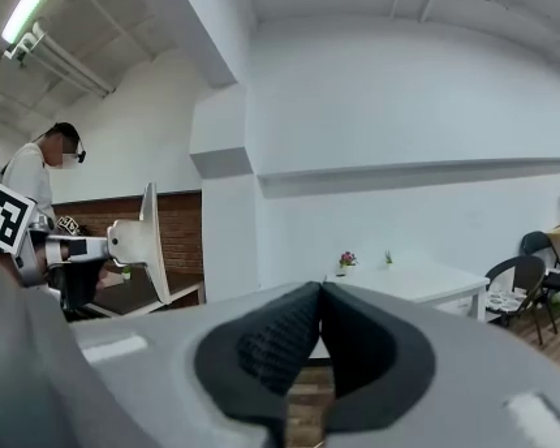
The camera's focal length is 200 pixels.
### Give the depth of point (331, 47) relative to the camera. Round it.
1.2 metres

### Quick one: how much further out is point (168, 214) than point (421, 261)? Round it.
0.5 metres

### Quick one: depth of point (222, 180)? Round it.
1.4 metres

